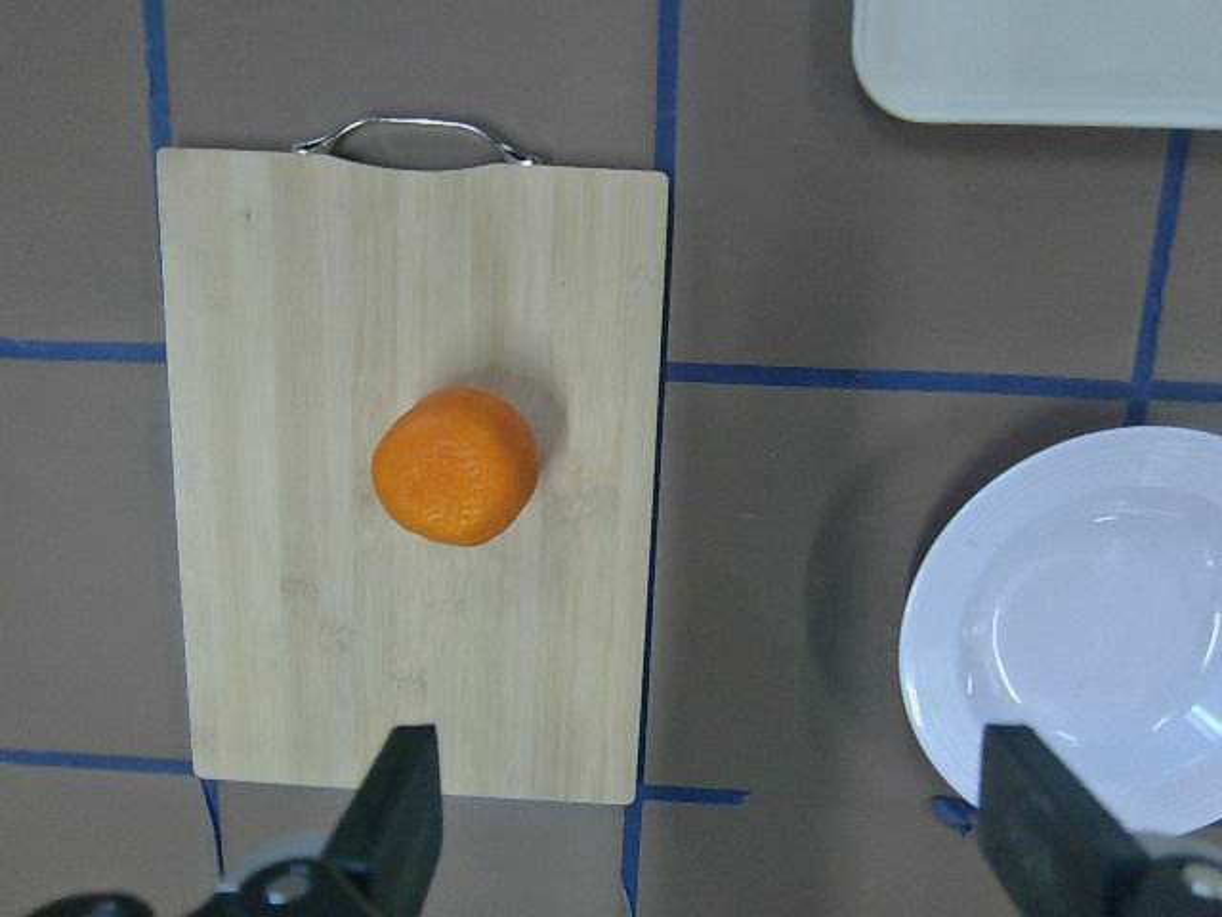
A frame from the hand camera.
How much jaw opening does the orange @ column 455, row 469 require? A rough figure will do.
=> 3 inches
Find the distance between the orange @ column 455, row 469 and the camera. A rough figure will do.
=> 15 inches
